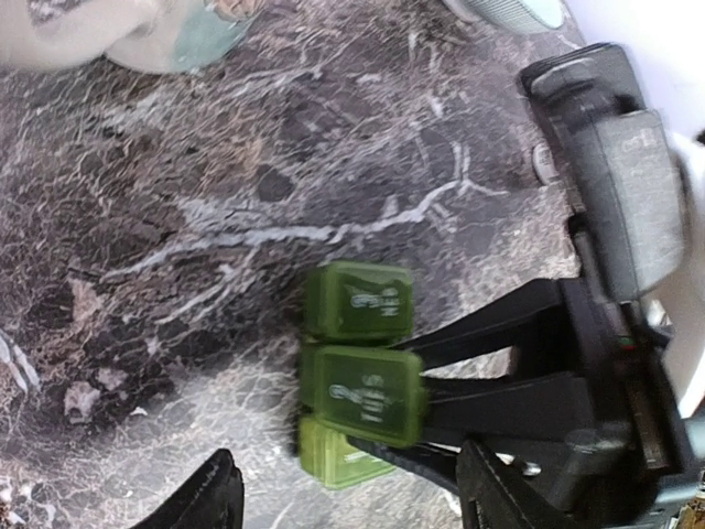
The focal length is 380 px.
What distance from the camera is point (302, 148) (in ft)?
0.513

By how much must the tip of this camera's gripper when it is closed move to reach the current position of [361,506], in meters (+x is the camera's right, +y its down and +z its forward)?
(0.007, 0.066, 0.071)

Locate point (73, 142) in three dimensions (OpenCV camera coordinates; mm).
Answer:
(-98, -44, 108)

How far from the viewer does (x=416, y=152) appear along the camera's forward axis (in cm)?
19.1

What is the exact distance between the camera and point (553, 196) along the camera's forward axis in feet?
0.881

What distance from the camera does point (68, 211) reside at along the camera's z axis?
10.8 centimetres

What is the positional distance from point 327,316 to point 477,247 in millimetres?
120

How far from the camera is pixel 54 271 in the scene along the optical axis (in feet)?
0.342

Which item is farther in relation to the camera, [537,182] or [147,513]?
[537,182]

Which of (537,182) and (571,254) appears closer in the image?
(537,182)

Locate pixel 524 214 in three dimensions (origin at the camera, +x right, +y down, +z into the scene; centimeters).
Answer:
(12.7, -3.6, 24.3)

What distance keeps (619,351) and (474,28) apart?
9.74 inches

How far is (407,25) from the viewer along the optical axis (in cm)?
19.5

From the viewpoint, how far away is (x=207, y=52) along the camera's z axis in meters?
0.121

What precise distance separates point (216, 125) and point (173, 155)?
22 millimetres

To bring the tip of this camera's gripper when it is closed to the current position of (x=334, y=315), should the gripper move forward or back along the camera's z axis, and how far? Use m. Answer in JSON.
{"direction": "forward", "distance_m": 0.039}

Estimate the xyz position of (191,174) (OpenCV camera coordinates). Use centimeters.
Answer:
(-5.7, -3.4, 13.2)

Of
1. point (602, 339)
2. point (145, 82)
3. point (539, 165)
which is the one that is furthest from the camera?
point (539, 165)

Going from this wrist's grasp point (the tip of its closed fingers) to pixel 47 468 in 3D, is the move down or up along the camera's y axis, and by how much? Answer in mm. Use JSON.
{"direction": "down", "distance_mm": 20}

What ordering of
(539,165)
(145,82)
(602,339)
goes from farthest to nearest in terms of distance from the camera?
(539,165) > (145,82) > (602,339)

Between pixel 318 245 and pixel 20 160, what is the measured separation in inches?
4.93

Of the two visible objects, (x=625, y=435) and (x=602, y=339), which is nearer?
(x=625, y=435)

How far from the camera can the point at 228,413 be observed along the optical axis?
13.4 centimetres

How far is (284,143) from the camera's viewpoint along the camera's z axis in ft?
0.500

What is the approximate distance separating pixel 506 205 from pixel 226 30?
19.5 centimetres

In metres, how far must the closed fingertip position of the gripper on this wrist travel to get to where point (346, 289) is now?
0.062
